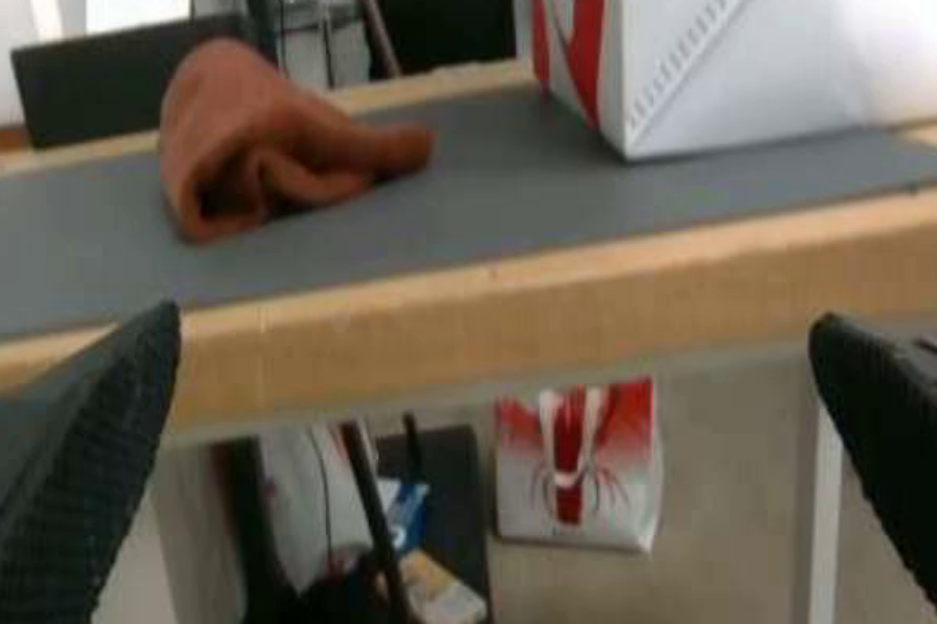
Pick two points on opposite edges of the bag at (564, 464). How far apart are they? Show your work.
True size ~ 29.9 cm
Edge pixels: (496, 464), (662, 464)
Apparent size = 662 - 496 = 166 px
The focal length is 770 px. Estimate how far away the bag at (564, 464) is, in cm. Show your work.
Depth = focal length * true size / apparent size = 770 * 29.9 / 166 = 138.7 cm
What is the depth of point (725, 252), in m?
0.256
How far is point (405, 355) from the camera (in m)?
0.265
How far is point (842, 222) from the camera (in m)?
0.261
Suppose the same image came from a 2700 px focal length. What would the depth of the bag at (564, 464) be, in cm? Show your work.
Depth = focal length * true size / apparent size = 2700 * 29.9 / 166 = 486.3 cm
